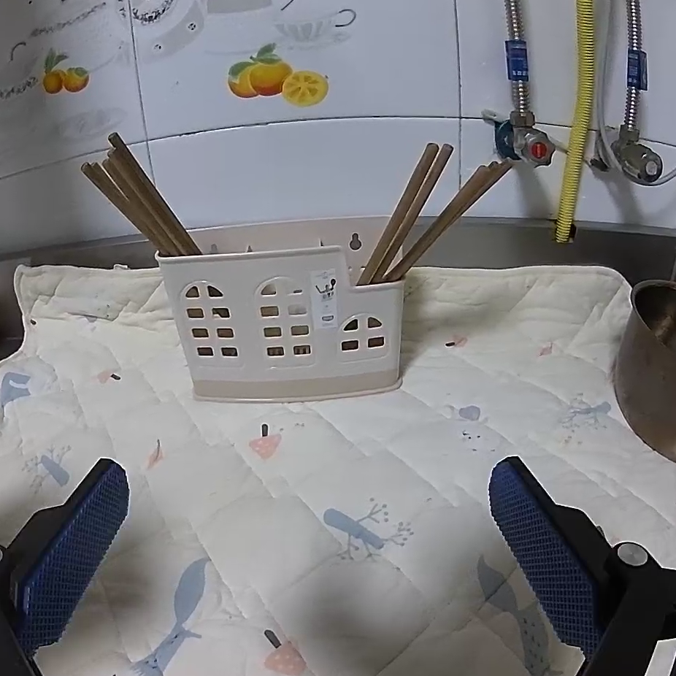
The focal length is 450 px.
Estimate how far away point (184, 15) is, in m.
0.361
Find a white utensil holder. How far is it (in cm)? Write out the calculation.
Position in the image: (276, 319)
Opposite edges: (176, 321), (402, 302)
Span in pixels = sqrt((402 - 176)**2 + (321 - 302)**2) = 227 px
Real span ~ 18.7 cm
Distance from the camera = focal length * real span / span in pixels = 450 * 18.7 / 227 = 37.1 cm
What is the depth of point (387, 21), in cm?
35.3
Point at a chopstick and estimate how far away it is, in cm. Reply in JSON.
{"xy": [482, 177], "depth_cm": 26.3}
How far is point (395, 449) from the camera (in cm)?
33.8
